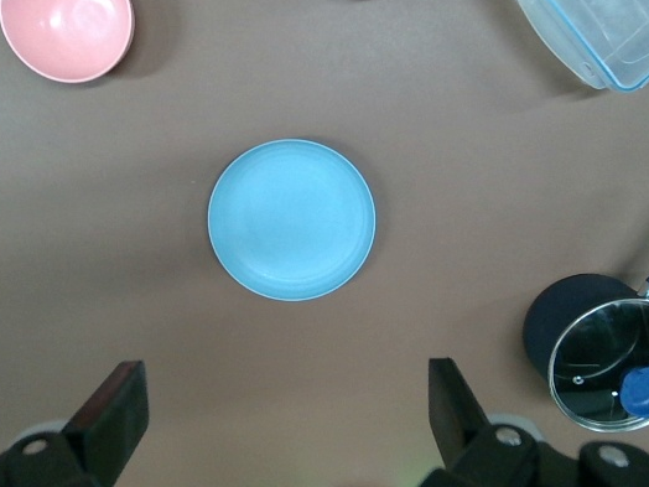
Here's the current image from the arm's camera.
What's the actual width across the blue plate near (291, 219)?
To fit around the blue plate near (291, 219), the fingers should spread 7.9 in.

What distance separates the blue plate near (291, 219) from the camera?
The distance from the camera to the blue plate near (291, 219) is 23.0 in.

